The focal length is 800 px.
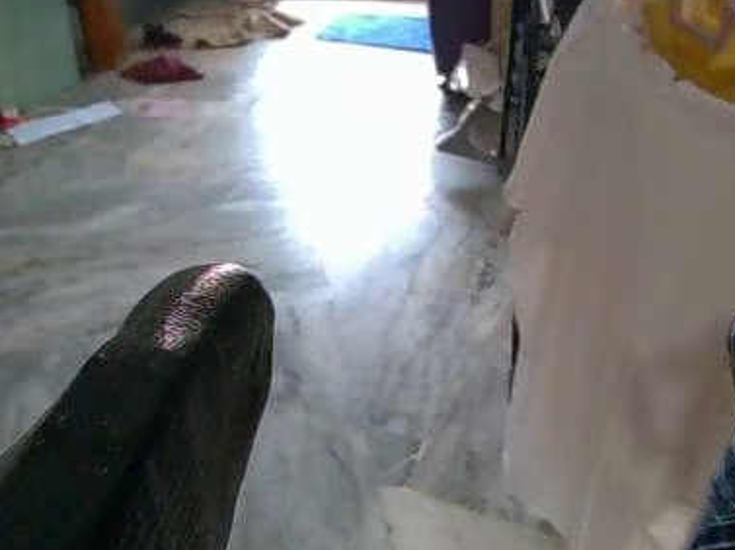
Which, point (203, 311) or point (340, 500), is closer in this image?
point (203, 311)

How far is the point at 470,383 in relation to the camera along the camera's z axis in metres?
1.257

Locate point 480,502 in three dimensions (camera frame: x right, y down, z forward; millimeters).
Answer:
(154, 310, 1066)

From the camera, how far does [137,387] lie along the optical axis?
2.89 inches

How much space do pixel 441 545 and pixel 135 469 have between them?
1.015m

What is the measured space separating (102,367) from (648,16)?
0.609 m

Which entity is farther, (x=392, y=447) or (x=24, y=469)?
(x=392, y=447)

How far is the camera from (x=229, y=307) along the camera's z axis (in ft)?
0.300

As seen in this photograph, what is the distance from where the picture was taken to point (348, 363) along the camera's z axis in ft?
4.269

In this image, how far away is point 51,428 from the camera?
7.0 cm

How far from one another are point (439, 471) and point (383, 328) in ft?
1.063

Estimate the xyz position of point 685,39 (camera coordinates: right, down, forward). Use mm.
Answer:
(235, -175, 561)

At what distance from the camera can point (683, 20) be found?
21.79 inches

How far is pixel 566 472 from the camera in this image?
808 mm

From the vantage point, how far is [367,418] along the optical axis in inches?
47.22

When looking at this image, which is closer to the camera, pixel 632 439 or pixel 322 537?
pixel 632 439

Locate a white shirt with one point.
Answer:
(642,332)

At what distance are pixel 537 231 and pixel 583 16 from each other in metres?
0.210
